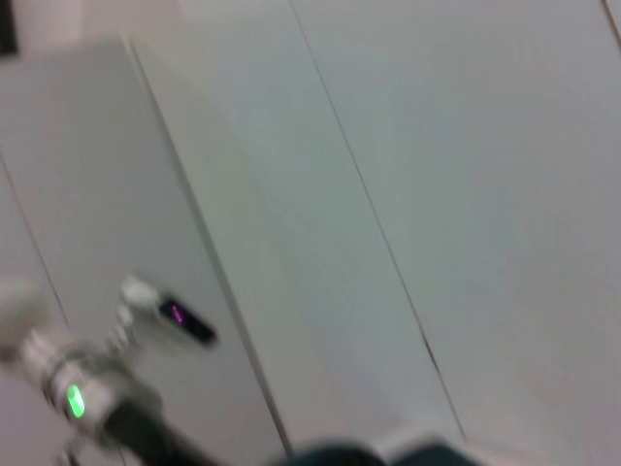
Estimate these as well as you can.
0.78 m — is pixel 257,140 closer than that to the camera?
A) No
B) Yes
A

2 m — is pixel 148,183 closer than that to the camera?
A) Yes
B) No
A

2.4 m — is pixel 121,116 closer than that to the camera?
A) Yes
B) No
A

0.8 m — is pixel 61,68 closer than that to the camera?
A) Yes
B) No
B

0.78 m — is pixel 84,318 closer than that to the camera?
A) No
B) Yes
A

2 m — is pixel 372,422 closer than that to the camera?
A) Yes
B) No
A

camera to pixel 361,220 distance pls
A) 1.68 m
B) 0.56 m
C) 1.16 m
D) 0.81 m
D

